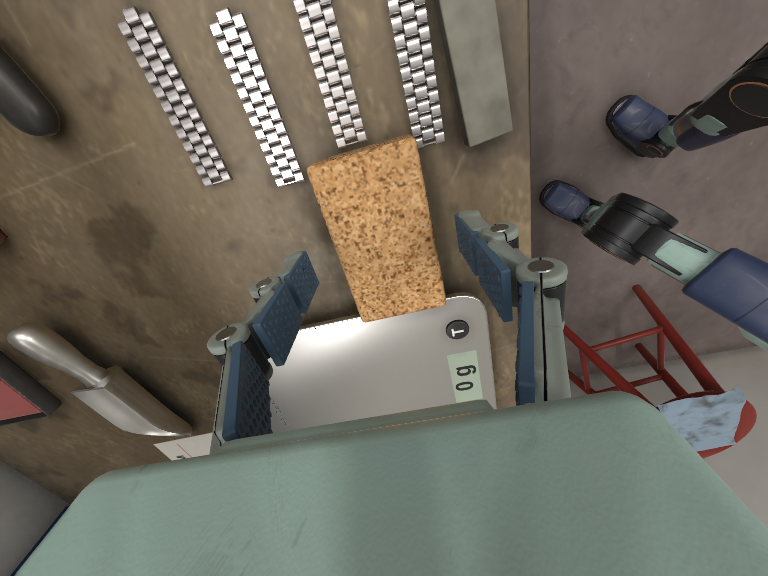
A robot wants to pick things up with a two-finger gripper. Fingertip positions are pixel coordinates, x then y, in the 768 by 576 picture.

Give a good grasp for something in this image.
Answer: [[72, 378], [175, 391]]

